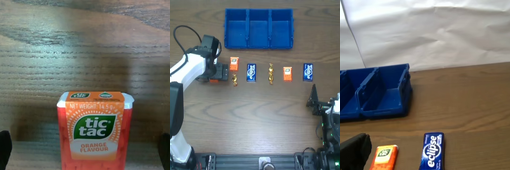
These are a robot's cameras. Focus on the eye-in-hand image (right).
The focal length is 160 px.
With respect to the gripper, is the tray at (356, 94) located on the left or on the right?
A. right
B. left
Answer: B. left
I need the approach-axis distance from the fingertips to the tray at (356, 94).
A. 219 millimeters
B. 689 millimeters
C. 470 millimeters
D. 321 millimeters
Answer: A. 219 millimeters
